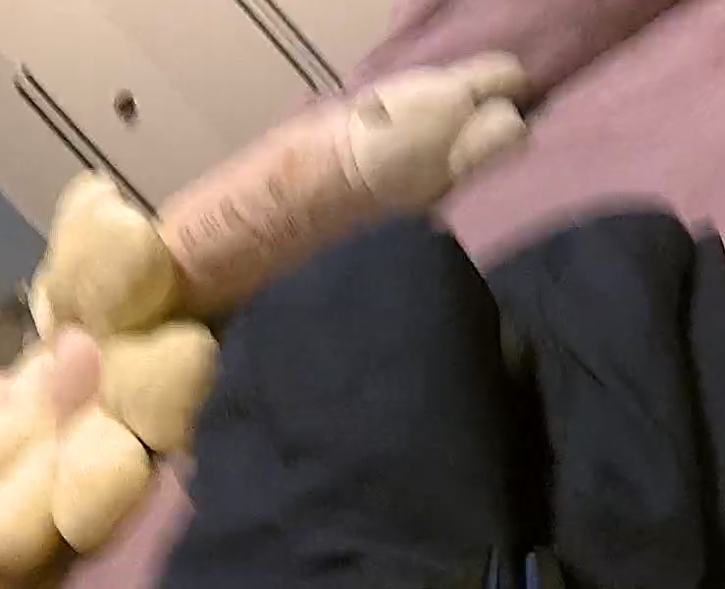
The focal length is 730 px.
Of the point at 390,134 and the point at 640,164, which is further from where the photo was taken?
the point at 390,134

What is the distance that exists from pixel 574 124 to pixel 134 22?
1.944m

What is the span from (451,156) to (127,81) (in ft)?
6.147

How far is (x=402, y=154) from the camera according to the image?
746mm

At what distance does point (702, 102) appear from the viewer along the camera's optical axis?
1.621 feet

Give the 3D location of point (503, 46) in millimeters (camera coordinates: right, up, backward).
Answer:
(148, 283, -788)

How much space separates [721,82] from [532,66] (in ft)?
1.004

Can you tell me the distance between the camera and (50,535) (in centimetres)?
81.2

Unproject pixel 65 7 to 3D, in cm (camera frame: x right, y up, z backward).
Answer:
(-102.2, 96.3, -217.8)

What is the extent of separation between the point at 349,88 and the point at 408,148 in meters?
0.232

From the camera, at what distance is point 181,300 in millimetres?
882

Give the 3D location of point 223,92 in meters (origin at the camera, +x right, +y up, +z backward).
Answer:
(-0.460, 0.644, -2.264)

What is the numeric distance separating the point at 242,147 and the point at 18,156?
0.895 metres

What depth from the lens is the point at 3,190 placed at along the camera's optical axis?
100.19 inches

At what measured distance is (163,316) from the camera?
87.5 centimetres

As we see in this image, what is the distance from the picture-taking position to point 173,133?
2.357 metres

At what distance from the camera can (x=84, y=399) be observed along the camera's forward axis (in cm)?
92.4

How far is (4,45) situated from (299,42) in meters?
1.086

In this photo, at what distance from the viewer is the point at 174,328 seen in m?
0.849
